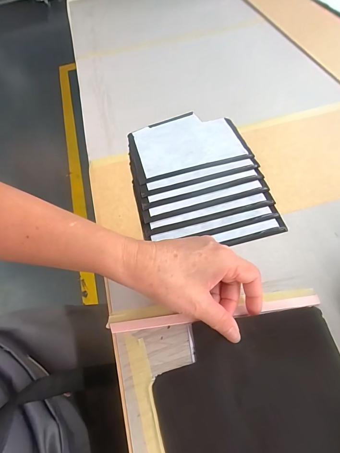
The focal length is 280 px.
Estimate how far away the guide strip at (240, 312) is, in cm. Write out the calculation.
Endpoints: (110, 328), (318, 299)
Real size: about 21.9 cm
Apparent size = sqrt((318 - 110)^2 + (328 - 299)^2) = 210 px
Depth = focal length * real size / apparent size = 280 * 21.9 / 210 = 29.2 cm
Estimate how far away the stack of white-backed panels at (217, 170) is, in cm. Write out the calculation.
Endpoints: (133, 188), (269, 188)
Real size: about 19.5 cm
Apparent size = 269 - 133 = 136 px
Depth = focal length * real size / apparent size = 280 * 19.5 / 136 = 40.1 cm
